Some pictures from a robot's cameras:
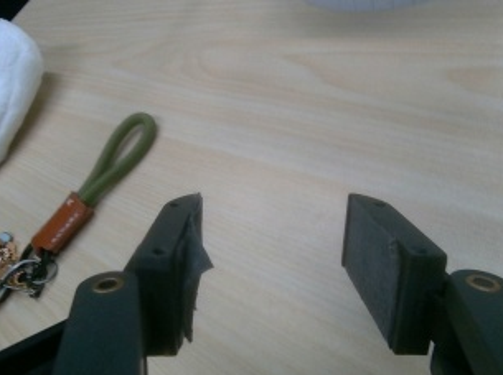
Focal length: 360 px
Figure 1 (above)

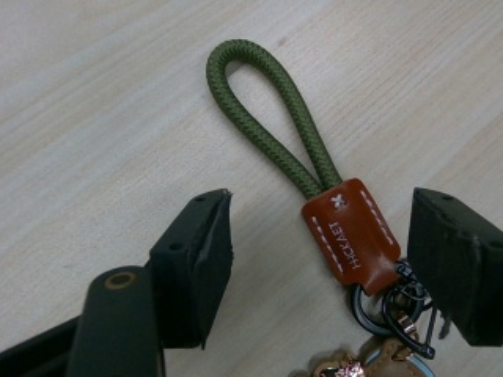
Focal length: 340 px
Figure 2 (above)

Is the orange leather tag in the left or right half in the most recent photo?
Right.
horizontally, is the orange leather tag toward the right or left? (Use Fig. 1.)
Left.
